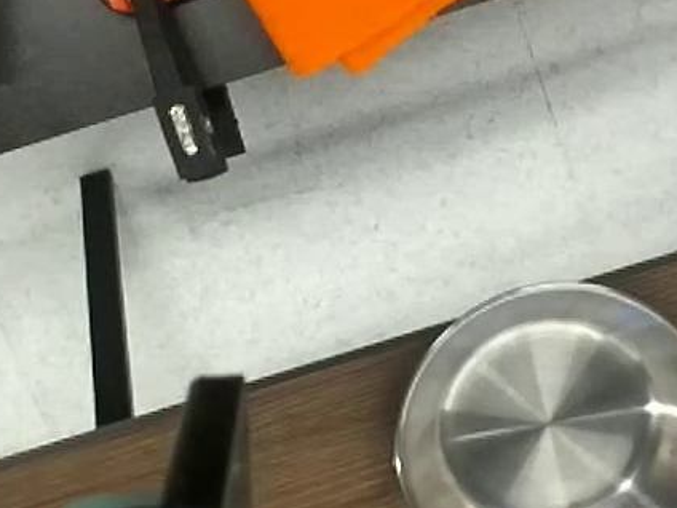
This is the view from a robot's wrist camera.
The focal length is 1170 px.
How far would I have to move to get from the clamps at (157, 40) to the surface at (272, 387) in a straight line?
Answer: roughly 0.154m
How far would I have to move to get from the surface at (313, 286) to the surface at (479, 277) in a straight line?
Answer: roughly 0.171m
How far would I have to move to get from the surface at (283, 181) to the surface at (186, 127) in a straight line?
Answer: roughly 0.693m
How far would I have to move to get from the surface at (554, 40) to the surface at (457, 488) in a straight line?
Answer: roughly 0.736m
